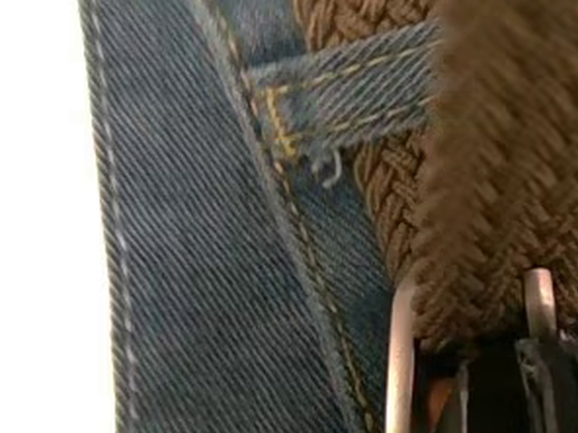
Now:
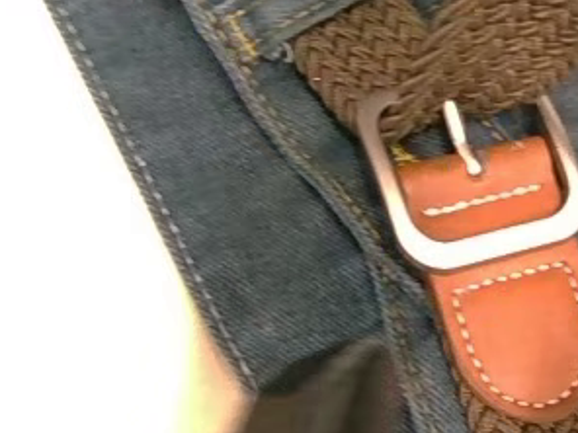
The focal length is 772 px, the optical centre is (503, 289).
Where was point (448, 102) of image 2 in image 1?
moved
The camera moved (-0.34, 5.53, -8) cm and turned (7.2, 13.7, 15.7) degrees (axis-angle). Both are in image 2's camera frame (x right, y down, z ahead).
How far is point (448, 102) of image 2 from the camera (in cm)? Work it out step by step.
In image 1: it moved, so can't triangulate
Estimated depth ≈ 13.5 cm
